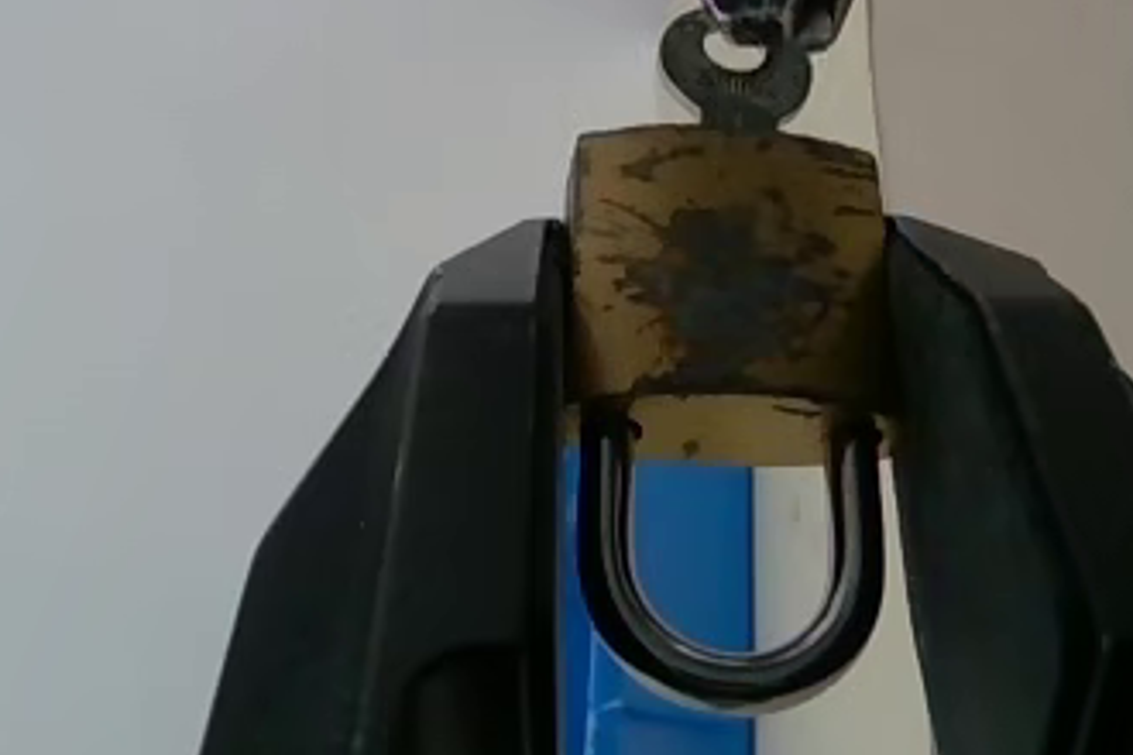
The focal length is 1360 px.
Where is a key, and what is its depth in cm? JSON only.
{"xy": [739, 87], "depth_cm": 10.0}
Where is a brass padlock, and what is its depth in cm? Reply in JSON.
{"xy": [719, 272], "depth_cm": 8.8}
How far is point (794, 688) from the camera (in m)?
0.087
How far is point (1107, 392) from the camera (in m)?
0.075
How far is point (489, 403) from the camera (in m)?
0.075
